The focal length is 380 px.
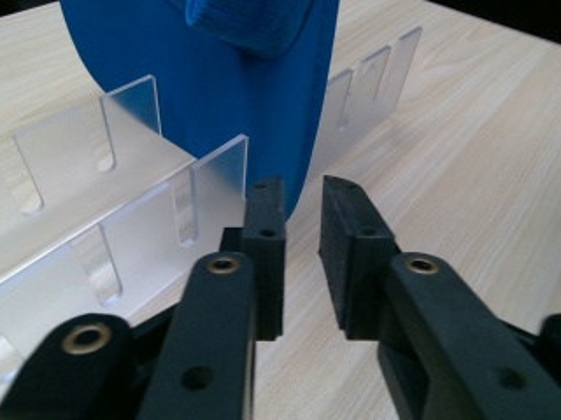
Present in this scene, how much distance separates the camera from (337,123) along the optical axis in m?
0.22

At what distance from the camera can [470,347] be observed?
2.11 inches

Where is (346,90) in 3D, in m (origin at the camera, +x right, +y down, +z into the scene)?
(0.036, -0.065, 0.207)

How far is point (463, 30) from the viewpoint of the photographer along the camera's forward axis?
1.292 ft

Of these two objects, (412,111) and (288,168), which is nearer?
(288,168)

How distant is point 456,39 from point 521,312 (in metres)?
0.30

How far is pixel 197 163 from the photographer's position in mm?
147

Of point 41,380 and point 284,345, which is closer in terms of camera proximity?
point 41,380

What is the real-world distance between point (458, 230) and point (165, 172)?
176 mm

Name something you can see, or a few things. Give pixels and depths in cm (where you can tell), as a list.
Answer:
- blue cap brim [213, 79]
- tabletop [519, 149]: 26.9 cm
- clear slotted rack [37, 228]
- clear acrylic rack [81, 217]

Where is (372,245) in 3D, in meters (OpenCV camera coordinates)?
(0.019, 0.008, 0.080)

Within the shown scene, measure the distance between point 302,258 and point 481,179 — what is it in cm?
13.5

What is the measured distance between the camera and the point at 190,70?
0.608 feet

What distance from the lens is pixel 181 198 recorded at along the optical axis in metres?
0.15

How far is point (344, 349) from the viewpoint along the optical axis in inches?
6.72

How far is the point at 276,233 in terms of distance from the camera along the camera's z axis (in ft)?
0.27

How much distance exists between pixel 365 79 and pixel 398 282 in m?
0.17

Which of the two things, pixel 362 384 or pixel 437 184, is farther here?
pixel 437 184
